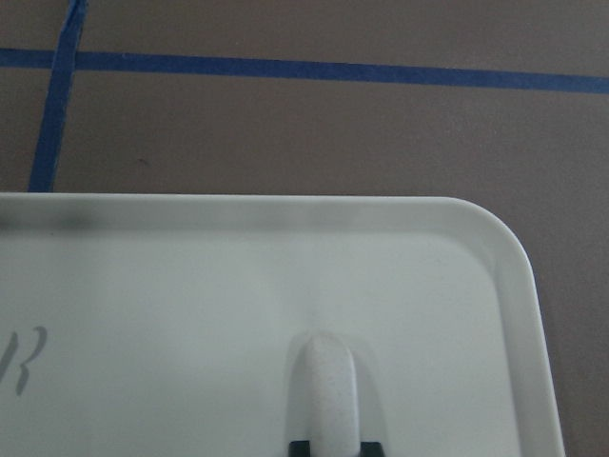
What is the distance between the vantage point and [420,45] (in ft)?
0.730

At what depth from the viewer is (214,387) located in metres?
0.164

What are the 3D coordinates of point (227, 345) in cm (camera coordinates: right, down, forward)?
(-2.9, 4.3, 16.9)

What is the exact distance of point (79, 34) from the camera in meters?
0.208

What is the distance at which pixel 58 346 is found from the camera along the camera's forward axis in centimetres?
16.4

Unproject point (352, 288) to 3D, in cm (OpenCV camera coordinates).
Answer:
(1.9, 2.3, 17.9)

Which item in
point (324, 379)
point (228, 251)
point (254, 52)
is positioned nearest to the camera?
point (324, 379)

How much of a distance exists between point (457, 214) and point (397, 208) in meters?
0.026

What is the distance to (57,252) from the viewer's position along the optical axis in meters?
0.174

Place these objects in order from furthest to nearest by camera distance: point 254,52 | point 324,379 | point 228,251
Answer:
point 254,52 → point 228,251 → point 324,379

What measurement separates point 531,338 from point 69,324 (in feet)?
0.590

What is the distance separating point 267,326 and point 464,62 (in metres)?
0.161

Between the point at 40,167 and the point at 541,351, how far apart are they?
0.219m

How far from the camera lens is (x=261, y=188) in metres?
0.191

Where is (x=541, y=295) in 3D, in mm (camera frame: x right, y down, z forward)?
(100, 27, 186)

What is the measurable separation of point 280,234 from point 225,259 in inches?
0.97

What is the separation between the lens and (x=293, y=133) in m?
0.201

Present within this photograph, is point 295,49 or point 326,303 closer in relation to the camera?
point 326,303

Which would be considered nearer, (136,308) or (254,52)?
(136,308)

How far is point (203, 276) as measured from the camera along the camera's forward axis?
176 millimetres

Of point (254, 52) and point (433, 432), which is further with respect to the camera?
point (254, 52)

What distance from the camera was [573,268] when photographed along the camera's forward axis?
191 mm

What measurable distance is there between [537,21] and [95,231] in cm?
24.2
